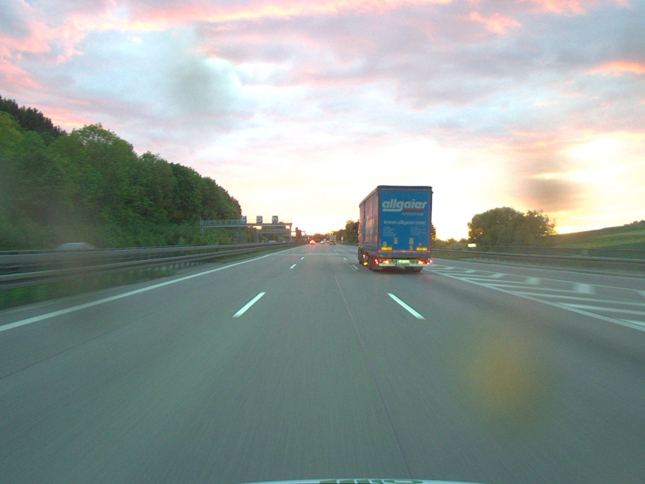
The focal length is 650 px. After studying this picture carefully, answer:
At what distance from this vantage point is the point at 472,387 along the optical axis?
6759mm

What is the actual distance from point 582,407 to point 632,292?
14.4 metres

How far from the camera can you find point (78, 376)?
7.30m

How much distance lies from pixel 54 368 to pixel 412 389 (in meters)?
4.21

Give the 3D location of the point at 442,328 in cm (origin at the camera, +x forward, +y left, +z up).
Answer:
(1141, -211, -144)

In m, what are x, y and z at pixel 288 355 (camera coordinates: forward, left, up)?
(8.69, 0.45, -1.44)

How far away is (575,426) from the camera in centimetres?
540

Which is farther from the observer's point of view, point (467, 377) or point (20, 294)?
point (20, 294)

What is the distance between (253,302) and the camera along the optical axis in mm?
16011

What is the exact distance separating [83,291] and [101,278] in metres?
1.59

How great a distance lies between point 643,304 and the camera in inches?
623

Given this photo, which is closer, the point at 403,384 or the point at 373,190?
the point at 403,384

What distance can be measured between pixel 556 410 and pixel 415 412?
132 centimetres

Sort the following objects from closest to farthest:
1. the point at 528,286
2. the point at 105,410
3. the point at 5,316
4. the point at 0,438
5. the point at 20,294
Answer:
the point at 0,438, the point at 105,410, the point at 5,316, the point at 20,294, the point at 528,286

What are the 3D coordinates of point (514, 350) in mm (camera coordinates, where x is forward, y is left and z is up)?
(8953, -2664, -1430)

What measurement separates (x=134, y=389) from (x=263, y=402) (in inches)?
57.2

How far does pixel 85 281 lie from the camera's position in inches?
837

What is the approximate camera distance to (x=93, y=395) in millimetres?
6420

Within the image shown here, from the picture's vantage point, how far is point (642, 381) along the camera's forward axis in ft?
23.4

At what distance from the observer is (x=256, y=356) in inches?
340

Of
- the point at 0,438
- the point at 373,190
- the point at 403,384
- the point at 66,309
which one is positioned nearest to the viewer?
the point at 0,438

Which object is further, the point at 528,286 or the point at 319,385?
the point at 528,286

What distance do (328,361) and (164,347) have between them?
8.14 feet
